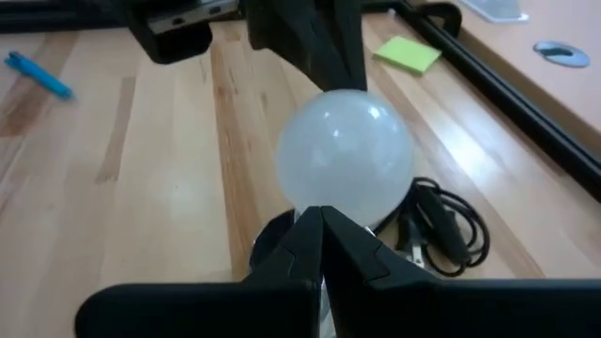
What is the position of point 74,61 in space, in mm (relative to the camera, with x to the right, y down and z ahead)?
(-288, -137, 389)

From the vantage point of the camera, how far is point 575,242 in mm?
252

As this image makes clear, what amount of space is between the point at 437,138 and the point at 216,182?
9.09 inches

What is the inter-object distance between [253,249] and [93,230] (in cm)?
12.7

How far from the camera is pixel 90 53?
40.3 centimetres

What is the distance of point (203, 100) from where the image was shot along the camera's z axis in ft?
1.147

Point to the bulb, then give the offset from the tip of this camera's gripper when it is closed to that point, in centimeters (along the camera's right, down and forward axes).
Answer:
(346, 154), offset (0.8, -2.4, 1.6)

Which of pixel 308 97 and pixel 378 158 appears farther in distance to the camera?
pixel 308 97

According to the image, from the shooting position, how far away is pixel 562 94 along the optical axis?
1.258 ft

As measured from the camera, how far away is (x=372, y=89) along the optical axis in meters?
0.381

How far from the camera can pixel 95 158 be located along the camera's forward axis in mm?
285

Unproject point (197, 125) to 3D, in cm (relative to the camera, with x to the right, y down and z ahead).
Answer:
(-10.7, -4.6, 32.2)

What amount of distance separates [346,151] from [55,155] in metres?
0.294

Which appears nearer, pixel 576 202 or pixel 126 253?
pixel 126 253

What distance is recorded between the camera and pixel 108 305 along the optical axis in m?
0.035

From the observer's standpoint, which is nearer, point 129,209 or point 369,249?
point 369,249

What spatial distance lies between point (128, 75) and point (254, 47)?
0.256 meters

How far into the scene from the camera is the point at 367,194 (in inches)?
4.97
